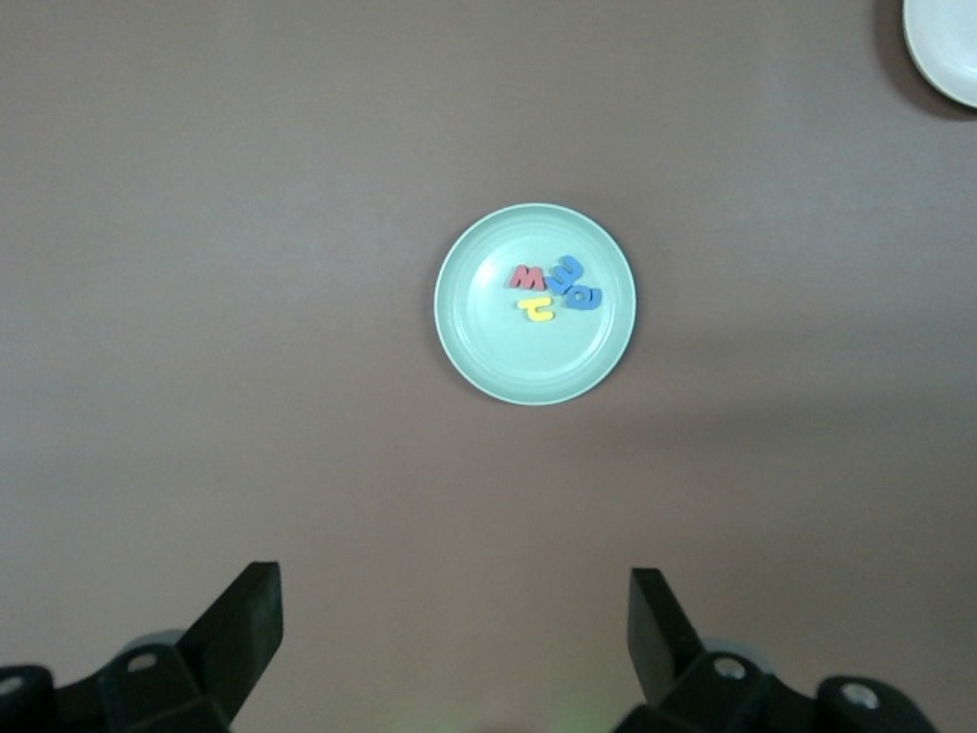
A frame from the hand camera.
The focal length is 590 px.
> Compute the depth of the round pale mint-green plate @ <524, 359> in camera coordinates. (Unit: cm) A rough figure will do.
61
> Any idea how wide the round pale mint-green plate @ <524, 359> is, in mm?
200
